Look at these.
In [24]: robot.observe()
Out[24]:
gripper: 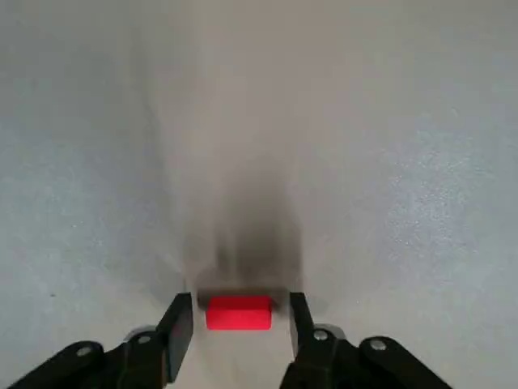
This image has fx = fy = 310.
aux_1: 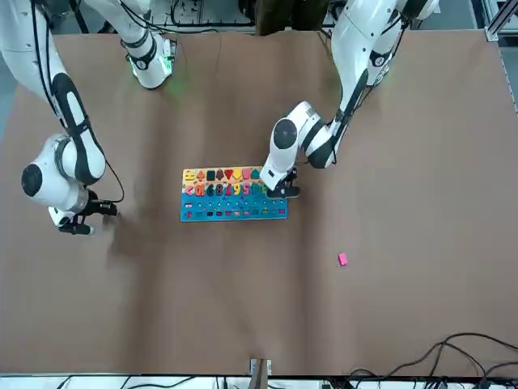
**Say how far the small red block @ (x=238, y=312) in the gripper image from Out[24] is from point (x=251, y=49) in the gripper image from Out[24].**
0.121 meters

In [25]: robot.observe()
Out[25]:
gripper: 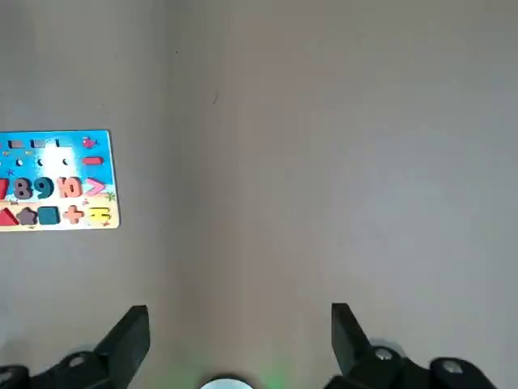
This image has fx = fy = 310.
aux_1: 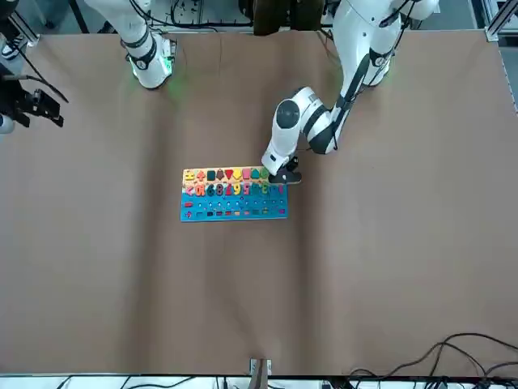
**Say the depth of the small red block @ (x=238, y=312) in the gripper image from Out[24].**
0.151 meters

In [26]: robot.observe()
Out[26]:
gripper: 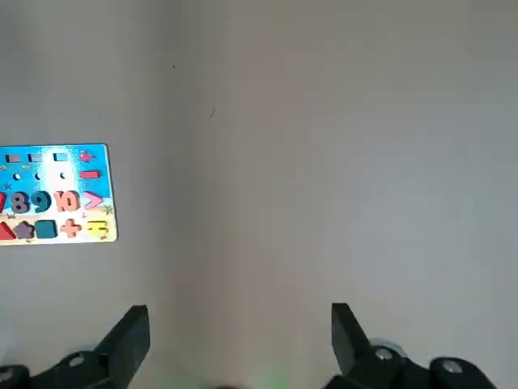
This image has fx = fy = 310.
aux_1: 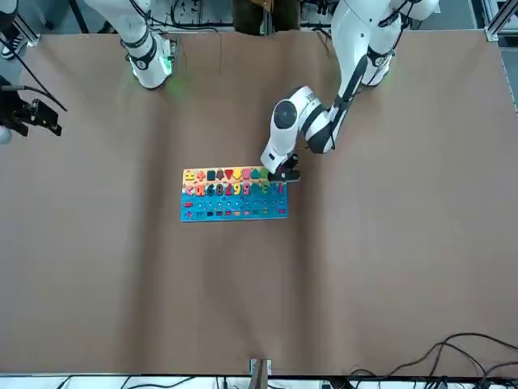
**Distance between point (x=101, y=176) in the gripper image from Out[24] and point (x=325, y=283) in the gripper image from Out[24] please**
0.121 meters

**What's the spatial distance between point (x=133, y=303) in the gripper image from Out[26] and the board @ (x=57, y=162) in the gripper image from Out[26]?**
0.296 meters

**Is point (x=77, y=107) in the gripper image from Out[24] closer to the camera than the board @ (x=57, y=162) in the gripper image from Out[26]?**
yes

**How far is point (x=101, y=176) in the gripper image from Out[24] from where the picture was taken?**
0.149 meters

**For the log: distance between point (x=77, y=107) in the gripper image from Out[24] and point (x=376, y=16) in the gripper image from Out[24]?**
0.136 meters

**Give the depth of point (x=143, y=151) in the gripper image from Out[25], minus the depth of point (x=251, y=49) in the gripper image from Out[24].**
0.423 meters

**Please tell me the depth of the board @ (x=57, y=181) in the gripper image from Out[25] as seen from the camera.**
0.557 meters

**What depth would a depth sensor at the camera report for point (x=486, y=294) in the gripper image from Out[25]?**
0.618 meters

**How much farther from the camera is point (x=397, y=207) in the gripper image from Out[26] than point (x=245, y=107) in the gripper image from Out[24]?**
0.436 meters

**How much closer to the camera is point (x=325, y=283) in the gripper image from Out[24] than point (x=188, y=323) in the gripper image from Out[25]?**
0.467 meters

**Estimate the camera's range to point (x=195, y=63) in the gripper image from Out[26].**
0.524 meters

